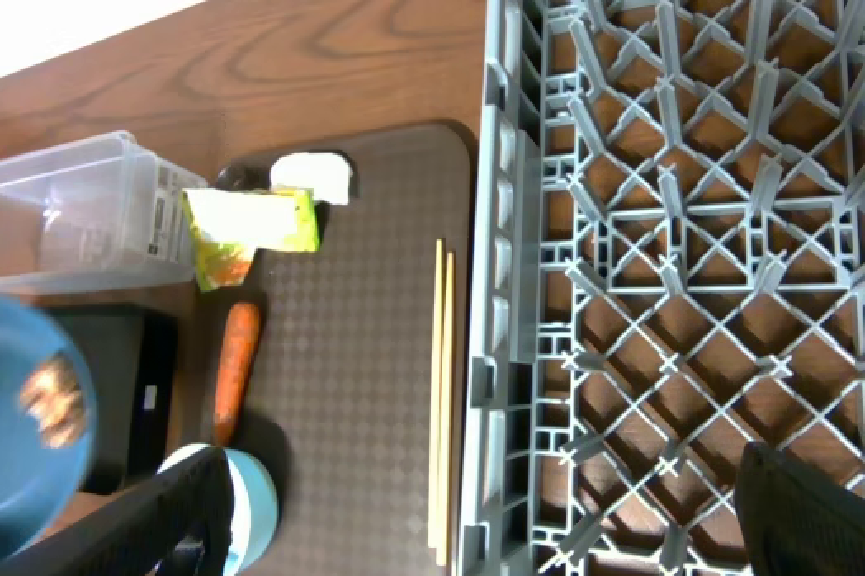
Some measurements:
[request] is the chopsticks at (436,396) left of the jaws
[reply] yes
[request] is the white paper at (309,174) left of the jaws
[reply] yes
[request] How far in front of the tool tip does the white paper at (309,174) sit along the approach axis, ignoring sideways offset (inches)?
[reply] About 16.3 inches.
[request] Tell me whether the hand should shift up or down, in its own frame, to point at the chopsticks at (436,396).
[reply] Down.
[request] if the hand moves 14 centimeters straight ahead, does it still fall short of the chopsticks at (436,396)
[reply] yes
